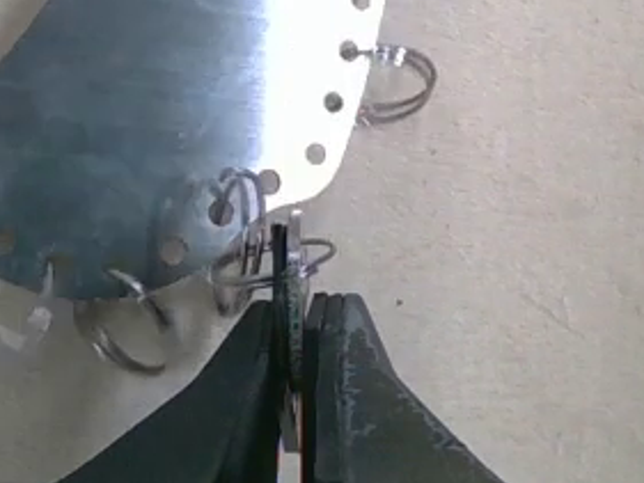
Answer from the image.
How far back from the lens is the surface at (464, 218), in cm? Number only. 20.3
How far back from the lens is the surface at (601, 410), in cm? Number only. 22.4
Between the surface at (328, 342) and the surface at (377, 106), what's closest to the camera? surface at (328, 342)
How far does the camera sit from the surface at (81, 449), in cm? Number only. 17.2
